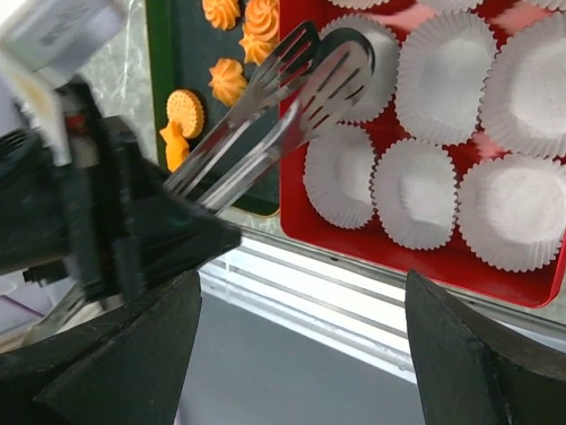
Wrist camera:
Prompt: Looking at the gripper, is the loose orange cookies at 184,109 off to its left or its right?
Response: Left

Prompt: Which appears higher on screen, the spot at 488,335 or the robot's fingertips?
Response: The robot's fingertips

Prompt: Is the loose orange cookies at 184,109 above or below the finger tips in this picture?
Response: Above

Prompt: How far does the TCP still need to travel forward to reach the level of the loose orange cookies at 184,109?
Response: 29.6 cm

